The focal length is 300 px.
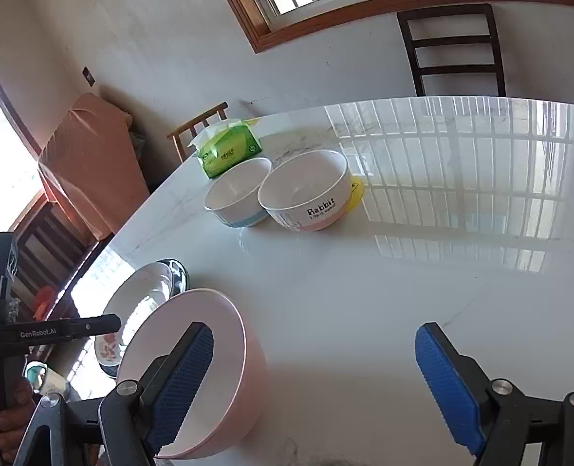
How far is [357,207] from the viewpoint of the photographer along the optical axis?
356mm

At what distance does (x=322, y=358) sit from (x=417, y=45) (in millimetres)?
1037

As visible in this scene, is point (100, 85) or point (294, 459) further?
point (100, 85)

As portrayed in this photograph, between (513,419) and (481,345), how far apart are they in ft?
0.551

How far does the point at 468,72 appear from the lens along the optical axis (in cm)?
77.6

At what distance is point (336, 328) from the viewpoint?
0.835 ft

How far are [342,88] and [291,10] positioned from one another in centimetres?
48.3

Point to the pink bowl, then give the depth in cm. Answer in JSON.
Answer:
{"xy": [227, 385], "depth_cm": 23.7}

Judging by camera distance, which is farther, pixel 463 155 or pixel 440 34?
pixel 440 34

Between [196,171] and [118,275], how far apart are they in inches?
12.60

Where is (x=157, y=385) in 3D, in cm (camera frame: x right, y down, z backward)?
(-3.9, 4.4, -7.5)

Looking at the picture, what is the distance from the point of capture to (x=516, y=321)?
0.176 meters

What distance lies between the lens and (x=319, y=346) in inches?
9.80

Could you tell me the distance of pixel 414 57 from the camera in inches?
33.39

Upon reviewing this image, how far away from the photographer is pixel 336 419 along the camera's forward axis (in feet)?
0.641

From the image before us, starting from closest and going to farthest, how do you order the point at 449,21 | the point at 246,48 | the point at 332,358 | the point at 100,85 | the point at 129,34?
the point at 332,358, the point at 449,21, the point at 246,48, the point at 129,34, the point at 100,85

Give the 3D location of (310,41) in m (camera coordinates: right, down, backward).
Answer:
(0.078, -0.789, -1.046)

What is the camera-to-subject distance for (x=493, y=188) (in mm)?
277
